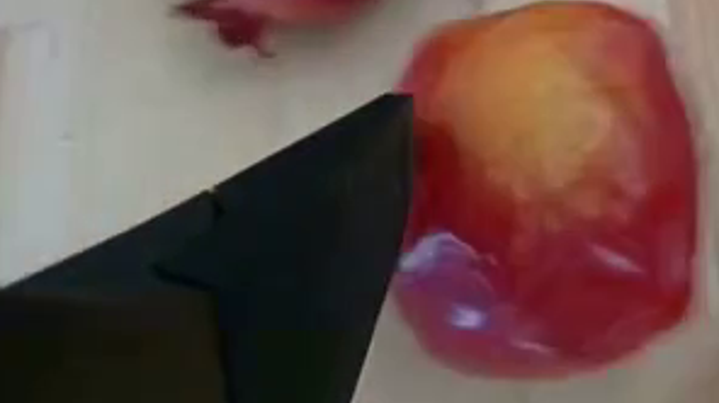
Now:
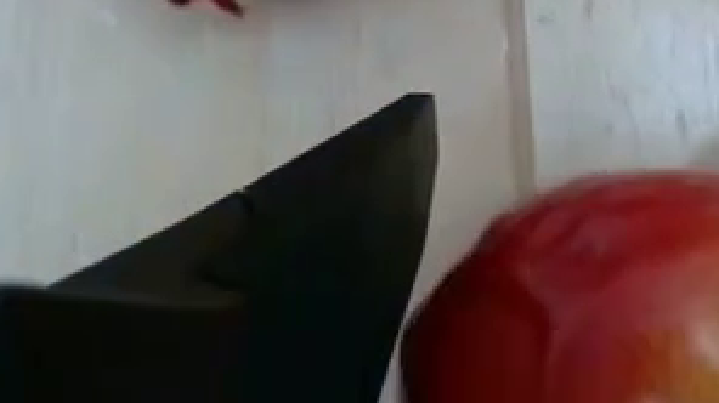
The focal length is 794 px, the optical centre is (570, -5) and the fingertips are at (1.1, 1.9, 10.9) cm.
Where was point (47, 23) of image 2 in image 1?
[105, 73]
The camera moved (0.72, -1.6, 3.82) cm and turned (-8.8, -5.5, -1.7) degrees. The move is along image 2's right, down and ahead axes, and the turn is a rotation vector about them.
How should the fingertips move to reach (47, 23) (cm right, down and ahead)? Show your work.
Same point in image 1: (105, 73)
Lens distortion: small
Corrected for the turn = (105, 73) rotated by (8.8, 5.5, 1.7) degrees = (203, -62)
Shift in x = 203 − 47 = 156 px
Pixels from centre = 203 − 570 = -367 px
Depth = (focal length × move right − pixels from centre × move ahead) ÷ shift = (794 × 0.72 − (-367) × 3.82) ÷ 156 = (571.68 − (-1401.94)) ÷ 156 = 1973.62 ÷ 156 = 12.7 cm
Right of the camera = (x − centre x) × depth ÷ focal length = (47 − 570) × 12.7 ÷ 794 = -8.4 cm
Down from the camera = (y − centre y) × depth ÷ focal length = (23 − (-5)) × 12.7 ÷ 794 = 0.4 cm
Offset = (right, down, depth) − fingertips = (-8.4, 0.4, 12.7) − (1.1, 1.9, 10.9) = (-9.5, -1.5, 1.8) cm
Between the fingers? no
